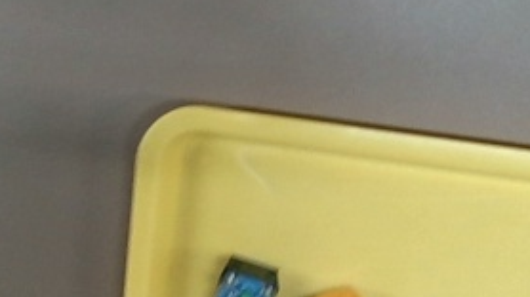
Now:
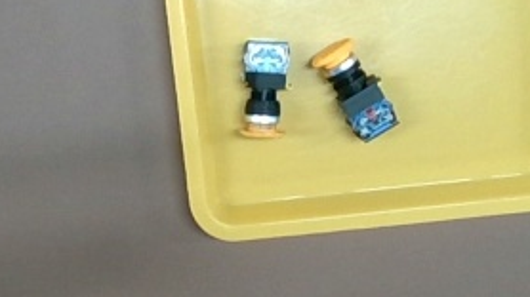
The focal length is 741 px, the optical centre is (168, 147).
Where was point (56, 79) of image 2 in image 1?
out of view
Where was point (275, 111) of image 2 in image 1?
out of view
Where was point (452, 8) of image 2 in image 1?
[507, 287]
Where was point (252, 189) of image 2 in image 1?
out of view
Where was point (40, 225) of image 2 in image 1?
out of view
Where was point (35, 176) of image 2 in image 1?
out of view
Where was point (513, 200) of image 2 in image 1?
out of view
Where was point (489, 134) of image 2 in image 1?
out of view
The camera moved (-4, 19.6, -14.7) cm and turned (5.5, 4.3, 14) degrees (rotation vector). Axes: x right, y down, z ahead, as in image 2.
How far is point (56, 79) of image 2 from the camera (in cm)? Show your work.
In image 1: out of view, so can't triangulate
Estimated depth: about 63.4 cm
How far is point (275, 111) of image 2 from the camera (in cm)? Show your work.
In image 1: out of view, so can't triangulate
Estimated depth: about 60.3 cm
